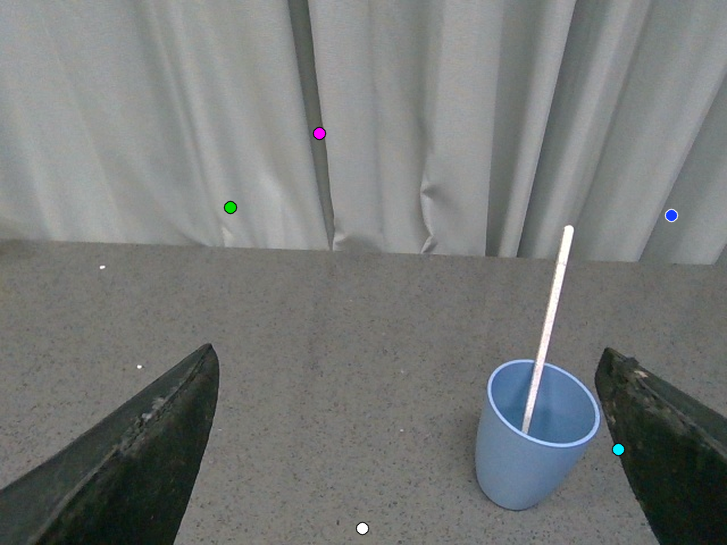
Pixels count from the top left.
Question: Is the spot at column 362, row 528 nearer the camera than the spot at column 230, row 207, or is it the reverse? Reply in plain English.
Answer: The spot at column 362, row 528 is closest.

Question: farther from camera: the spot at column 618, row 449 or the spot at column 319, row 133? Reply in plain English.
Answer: The spot at column 319, row 133 is further away.

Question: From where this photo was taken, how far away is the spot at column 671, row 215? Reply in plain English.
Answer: The camera is 697 millimetres from the spot at column 671, row 215.

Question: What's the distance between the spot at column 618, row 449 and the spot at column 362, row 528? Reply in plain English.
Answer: Somewhere around 309 millimetres.

